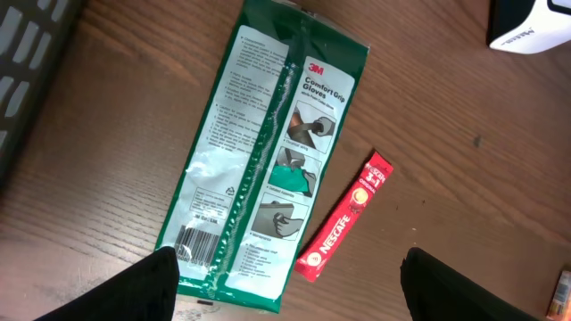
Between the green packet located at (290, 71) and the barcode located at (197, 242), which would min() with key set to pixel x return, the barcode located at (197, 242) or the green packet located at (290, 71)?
the barcode
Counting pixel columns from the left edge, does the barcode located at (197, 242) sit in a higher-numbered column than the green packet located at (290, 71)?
no
